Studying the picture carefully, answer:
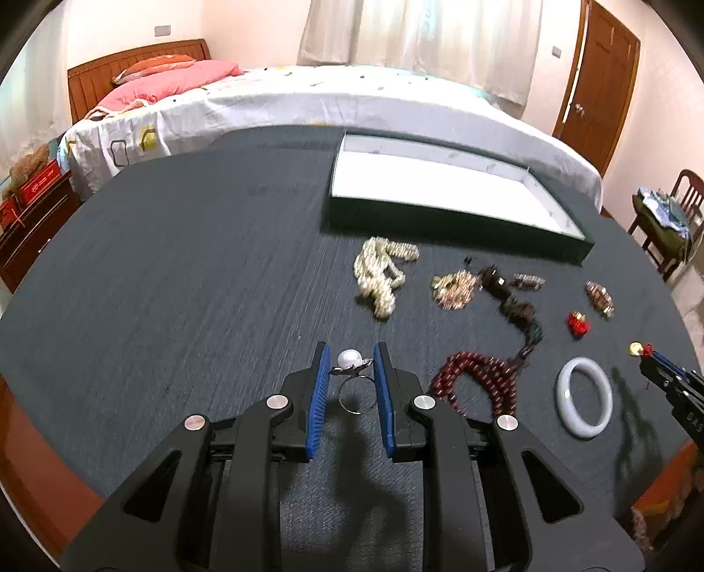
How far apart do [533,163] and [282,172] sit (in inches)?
24.32

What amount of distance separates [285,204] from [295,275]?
10.5 cm

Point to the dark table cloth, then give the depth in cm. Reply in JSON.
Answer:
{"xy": [198, 286], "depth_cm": 19.1}

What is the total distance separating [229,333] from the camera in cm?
16.7

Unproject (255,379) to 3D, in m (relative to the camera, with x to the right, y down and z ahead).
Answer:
(-0.058, 0.057, 0.148)

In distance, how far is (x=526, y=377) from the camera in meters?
0.159

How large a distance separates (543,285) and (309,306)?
0.227 metres

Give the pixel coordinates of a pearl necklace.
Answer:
[379, 273]

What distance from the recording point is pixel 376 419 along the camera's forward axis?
0.139m

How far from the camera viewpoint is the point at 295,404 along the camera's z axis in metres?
0.078

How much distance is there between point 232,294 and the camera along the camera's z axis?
18.9cm

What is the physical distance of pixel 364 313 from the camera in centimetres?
18.8

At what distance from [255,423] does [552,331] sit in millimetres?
237

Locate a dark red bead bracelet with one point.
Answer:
(475, 383)

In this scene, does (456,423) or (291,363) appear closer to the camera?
(456,423)

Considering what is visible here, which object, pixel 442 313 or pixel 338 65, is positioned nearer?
pixel 442 313

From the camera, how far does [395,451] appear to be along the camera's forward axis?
6.1 cm

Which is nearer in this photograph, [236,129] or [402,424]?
[402,424]

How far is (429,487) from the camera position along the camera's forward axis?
4.6cm

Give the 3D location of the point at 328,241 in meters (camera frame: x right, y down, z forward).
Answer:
(-0.021, -0.037, 0.237)
